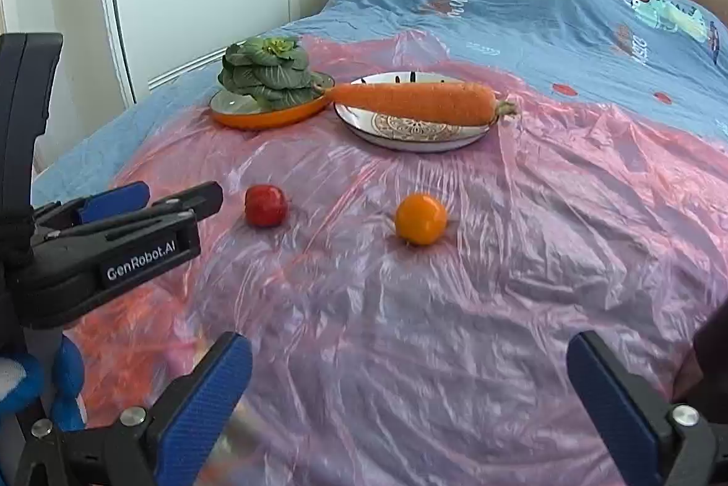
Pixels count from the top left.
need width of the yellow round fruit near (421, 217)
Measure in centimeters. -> 3.7
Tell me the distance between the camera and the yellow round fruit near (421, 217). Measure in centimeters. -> 27.0
